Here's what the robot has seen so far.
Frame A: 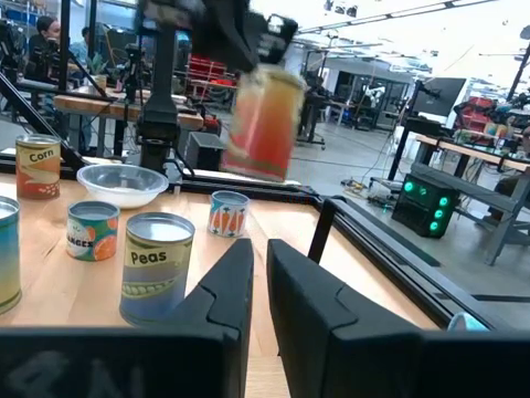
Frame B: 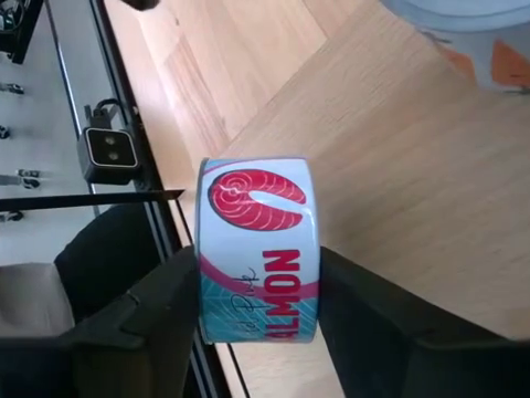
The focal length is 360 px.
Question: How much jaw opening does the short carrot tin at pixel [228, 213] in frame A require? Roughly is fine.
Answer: 6 centimeters

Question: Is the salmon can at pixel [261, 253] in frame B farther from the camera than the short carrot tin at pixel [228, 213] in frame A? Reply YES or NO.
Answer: NO

